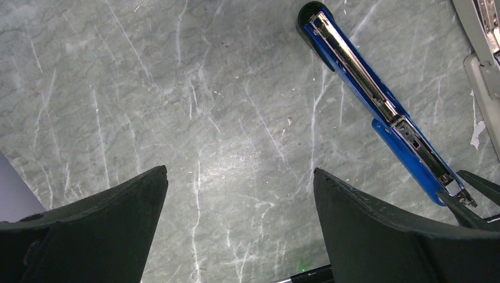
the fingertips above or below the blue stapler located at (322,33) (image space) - below
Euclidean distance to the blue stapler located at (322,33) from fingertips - 152 mm
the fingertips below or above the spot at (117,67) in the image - below
